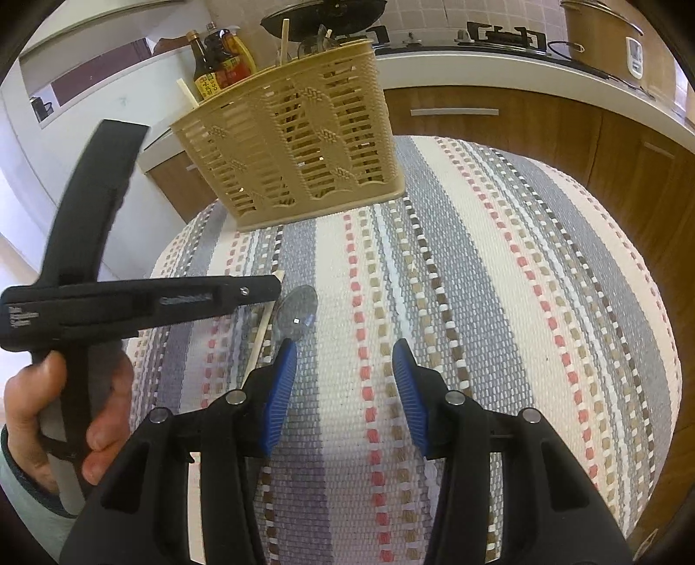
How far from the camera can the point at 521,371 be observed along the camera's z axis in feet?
0.411

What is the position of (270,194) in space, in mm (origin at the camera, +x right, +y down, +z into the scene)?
(-71, -84, 236)

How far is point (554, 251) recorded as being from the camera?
16.0 centimetres

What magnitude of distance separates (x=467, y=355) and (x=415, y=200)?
148 mm

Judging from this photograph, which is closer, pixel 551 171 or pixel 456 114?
pixel 551 171

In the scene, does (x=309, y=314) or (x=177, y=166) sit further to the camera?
(x=177, y=166)

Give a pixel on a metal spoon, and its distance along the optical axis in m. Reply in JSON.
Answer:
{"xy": [298, 311], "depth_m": 0.196}

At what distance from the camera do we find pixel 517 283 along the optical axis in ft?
0.515

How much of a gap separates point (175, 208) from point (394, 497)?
782 millimetres

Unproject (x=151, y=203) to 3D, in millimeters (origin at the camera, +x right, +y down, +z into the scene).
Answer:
(-501, -204, 532)

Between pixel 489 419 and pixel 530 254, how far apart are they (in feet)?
0.498

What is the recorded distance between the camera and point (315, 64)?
5.46 inches

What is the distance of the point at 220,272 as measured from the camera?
0.251 metres

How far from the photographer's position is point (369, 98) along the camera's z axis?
165 millimetres

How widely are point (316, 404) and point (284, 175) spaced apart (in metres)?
0.186

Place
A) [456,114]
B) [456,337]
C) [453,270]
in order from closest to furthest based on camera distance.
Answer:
[456,337] → [453,270] → [456,114]

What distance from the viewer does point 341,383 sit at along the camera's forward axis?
15.5cm

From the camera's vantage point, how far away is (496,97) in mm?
288
